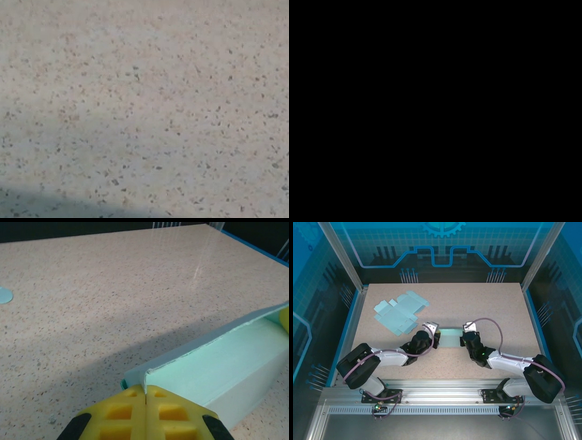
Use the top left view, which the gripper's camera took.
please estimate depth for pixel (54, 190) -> Around 24.8 centimetres
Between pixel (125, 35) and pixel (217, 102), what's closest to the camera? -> Pixel (217, 102)
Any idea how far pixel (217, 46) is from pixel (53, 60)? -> Around 12.9 centimetres
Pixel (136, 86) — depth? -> Around 31.2 centimetres
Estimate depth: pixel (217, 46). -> Around 34.5 centimetres
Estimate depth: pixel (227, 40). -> Around 35.1 centimetres
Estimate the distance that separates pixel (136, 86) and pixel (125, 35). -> Around 6.1 centimetres
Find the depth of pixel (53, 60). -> Around 33.3 centimetres
